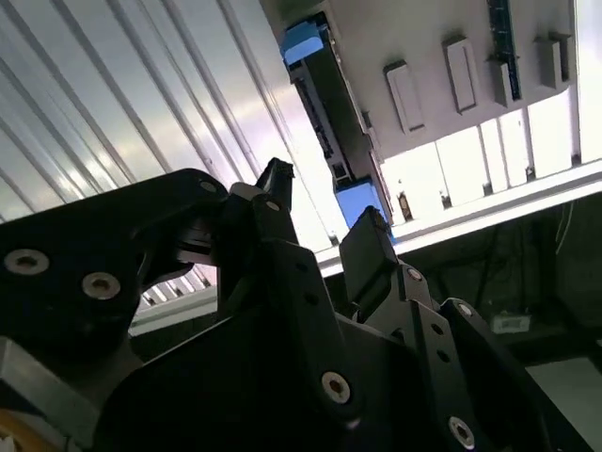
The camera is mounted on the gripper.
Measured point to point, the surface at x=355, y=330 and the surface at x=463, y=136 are 298 mm apart.
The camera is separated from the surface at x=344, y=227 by 390 mm.
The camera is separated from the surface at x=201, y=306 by 454 mm.
